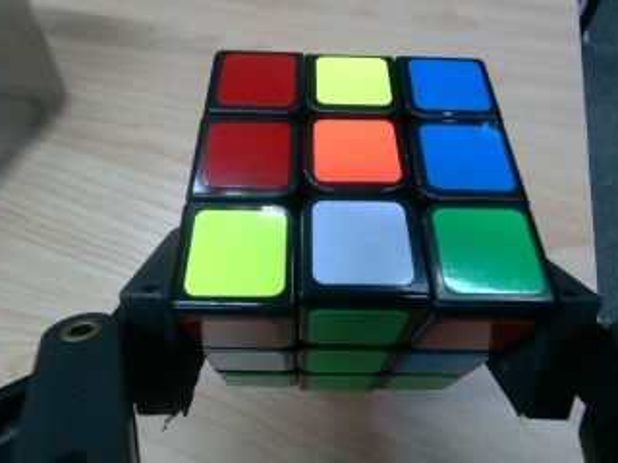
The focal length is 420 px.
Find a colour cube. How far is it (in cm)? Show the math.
Location: (362, 276)
Endpoints: (184, 217), (536, 228)
Span in pixels = sqrt((536 - 184)^2 + (228 - 217)^2) = 352 px
True span ≈ 5.2 cm
Distance from the camera = focal length * true span / span in pixels = 420 * 5.2 / 352 = 6.2 cm
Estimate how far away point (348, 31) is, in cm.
27.9
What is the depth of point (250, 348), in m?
0.070
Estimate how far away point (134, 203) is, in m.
0.197
